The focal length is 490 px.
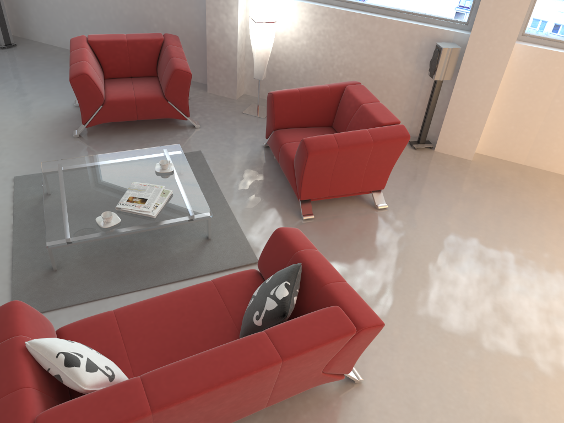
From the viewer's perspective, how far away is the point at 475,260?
3939 millimetres

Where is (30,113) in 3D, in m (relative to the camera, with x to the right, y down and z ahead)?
(-2.72, -1.06, 5.28)

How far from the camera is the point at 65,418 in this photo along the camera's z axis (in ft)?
6.27

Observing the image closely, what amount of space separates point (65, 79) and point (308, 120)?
129 inches

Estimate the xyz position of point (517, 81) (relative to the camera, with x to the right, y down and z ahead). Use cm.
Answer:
(231, -127, 479)

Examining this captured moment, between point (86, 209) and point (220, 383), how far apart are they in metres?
2.08

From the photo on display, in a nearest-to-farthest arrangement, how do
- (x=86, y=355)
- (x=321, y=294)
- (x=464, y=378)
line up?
(x=86, y=355)
(x=321, y=294)
(x=464, y=378)

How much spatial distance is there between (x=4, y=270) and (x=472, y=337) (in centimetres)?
330

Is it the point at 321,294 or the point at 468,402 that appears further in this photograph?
the point at 468,402

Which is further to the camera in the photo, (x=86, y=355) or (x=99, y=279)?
(x=99, y=279)

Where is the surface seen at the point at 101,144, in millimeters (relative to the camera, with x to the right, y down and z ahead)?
(-1812, -678, 4905)

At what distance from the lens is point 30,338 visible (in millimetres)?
2282

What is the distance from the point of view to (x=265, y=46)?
204 inches

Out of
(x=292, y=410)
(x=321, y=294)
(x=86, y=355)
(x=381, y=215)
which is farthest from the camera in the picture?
(x=381, y=215)

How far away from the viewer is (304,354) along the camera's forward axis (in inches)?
88.9

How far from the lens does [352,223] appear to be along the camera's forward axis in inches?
165

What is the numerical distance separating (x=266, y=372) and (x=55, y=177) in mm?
2636

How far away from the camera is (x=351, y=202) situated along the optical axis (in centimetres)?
444

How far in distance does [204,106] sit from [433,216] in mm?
2941

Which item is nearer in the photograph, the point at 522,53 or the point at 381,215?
the point at 381,215

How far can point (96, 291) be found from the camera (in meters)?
3.38

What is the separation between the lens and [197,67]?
20.1ft

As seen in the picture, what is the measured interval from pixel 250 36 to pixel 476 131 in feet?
8.45
